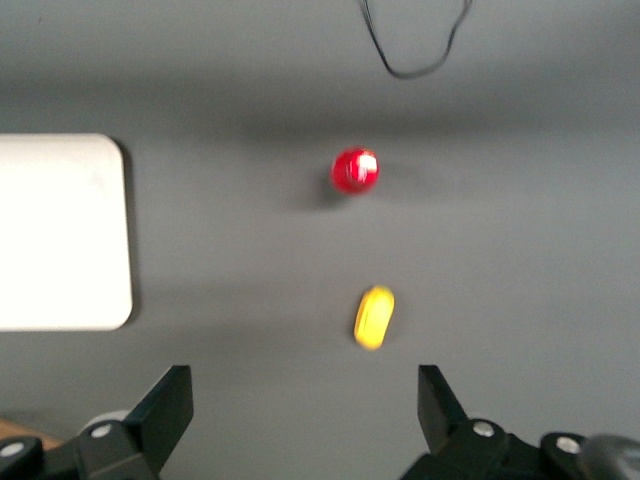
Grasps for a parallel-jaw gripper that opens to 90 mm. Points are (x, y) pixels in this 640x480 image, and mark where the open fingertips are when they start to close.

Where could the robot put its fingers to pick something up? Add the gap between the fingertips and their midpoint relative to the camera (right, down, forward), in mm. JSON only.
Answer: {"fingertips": [[341, 313], [403, 308]], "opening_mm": 87, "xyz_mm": [68, 99, 543]}

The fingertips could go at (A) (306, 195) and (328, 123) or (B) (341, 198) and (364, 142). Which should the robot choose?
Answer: B

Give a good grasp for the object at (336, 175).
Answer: [[339, 145], [369, 200]]

